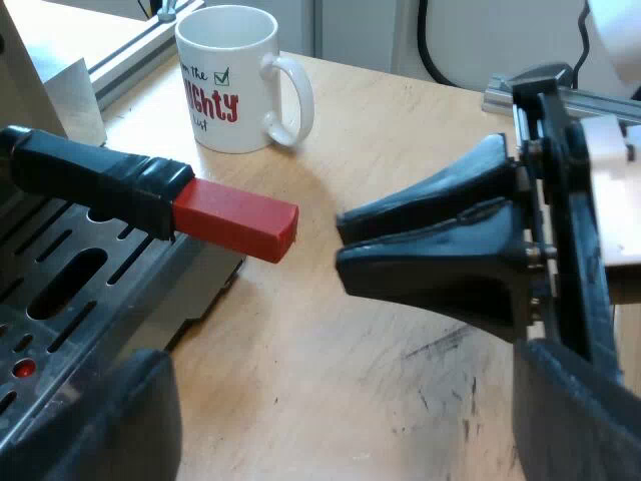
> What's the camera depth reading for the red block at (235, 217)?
About 231 millimeters
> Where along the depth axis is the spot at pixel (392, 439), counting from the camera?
About 334 millimeters
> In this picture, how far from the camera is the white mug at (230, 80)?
About 473 millimeters
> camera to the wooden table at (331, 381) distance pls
About 360 millimeters
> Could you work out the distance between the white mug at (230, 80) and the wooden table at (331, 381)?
About 251 millimeters
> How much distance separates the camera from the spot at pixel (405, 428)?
About 339 millimeters
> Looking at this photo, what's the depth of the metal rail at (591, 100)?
About 567 millimeters
